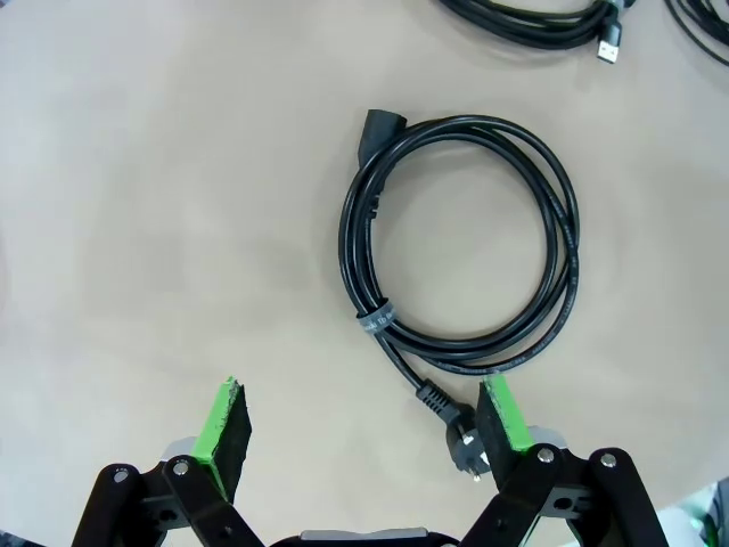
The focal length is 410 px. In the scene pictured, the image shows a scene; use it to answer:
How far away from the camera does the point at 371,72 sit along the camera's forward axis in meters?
0.226

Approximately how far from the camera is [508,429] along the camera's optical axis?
0.112 metres

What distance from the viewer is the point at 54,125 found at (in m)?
0.240

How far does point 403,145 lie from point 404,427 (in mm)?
179

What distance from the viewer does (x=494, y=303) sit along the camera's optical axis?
24.7 centimetres

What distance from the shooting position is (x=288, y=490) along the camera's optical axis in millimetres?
281

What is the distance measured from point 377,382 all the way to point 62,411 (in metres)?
0.283

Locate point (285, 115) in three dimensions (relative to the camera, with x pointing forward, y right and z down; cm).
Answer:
(23.3, -4.7, -10.0)

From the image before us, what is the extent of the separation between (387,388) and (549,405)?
114 mm

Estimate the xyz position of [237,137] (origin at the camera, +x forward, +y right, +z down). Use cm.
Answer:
(23.7, -7.8, -8.9)

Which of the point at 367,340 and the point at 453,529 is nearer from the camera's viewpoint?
the point at 367,340

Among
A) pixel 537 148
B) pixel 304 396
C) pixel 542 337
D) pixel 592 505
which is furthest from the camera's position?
pixel 304 396

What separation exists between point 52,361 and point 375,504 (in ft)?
0.951

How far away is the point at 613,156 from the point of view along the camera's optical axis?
225mm

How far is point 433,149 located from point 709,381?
0.293m

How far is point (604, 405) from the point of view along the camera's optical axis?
10.06 inches

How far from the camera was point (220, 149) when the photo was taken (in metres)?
0.239

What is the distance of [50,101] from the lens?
0.237m

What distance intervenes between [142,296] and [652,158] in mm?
363

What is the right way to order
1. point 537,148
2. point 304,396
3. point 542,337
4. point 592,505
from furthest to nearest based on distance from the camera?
point 304,396 → point 542,337 → point 537,148 → point 592,505

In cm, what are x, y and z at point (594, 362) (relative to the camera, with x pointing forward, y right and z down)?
(25.0, 15.8, 5.6)

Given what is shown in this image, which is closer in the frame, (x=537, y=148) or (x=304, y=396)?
(x=537, y=148)

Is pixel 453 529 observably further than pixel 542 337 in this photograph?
Yes
